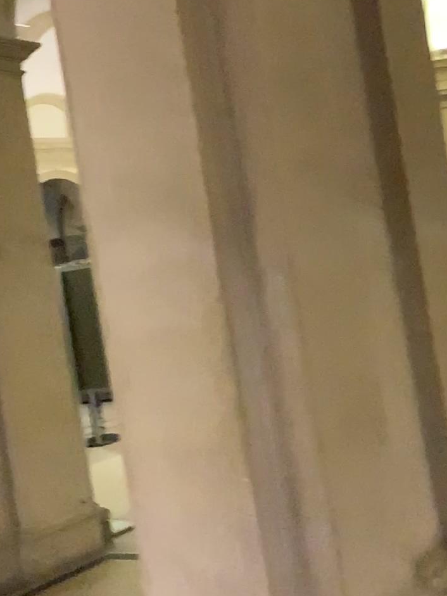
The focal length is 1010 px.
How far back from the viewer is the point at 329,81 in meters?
3.84

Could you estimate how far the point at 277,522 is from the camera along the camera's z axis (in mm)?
3477

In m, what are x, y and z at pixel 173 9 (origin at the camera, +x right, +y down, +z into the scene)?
(-0.17, -0.97, 3.39)

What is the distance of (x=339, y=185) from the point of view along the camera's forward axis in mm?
3795

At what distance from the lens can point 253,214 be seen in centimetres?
346

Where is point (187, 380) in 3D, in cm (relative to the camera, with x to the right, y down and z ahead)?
(-13, 28, 350)

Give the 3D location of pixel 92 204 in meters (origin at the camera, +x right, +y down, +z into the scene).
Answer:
(-0.48, -0.34, 3.66)

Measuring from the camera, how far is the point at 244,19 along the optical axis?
11.3ft

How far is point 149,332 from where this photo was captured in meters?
3.57

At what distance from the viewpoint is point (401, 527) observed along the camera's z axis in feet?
13.0

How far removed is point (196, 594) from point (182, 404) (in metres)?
0.67

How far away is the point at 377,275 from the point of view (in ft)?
13.4

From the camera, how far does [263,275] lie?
11.3ft
